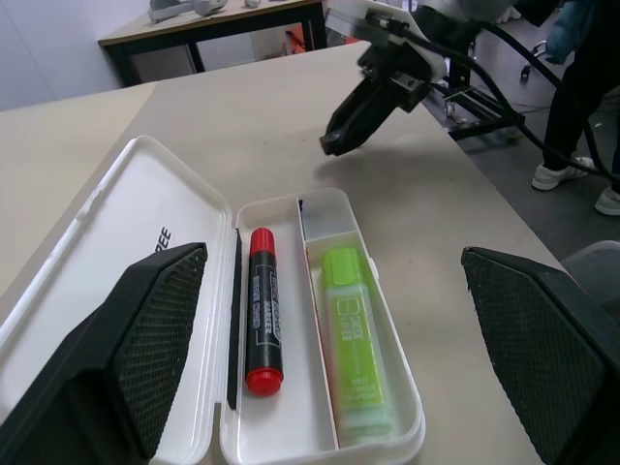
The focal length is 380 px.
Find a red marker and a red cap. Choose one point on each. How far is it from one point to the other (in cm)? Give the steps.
Red marker: at (263, 339), depth: about 19.6 cm
Red cap: at (263, 380), depth: about 18.2 cm
Gap across the image: about 1.6 cm
Depth gap = 19.6 - 18.2 = 1.4 cm
Total distance = sqrt(gap across the image^2 + depth gap^2) = sqrt(1.6^2 + 1.4^2) = 2.1 cm
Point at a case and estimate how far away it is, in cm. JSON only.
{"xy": [149, 205], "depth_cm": 22.7}
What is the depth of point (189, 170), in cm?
27.8
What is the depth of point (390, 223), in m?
0.283
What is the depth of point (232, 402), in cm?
18.2
